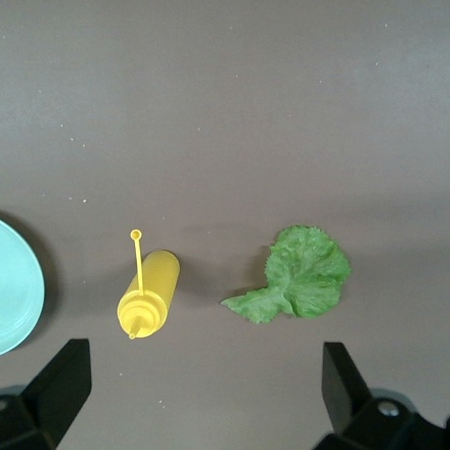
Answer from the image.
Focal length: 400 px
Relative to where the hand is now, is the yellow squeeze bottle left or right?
left
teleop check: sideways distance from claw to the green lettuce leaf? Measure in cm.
10.7 centimeters right
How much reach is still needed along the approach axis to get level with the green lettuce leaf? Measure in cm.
about 34.5 centimeters
